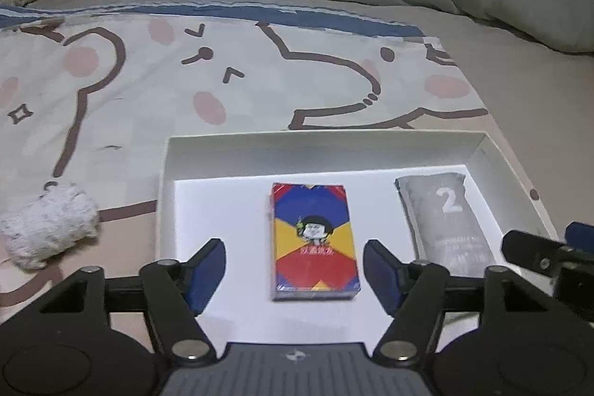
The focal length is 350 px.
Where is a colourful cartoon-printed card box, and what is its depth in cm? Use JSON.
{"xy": [314, 251], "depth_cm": 24.5}
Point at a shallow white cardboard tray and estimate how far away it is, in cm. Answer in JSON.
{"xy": [215, 187], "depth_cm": 28.7}
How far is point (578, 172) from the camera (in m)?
0.43
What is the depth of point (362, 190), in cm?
31.5
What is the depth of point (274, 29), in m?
0.43
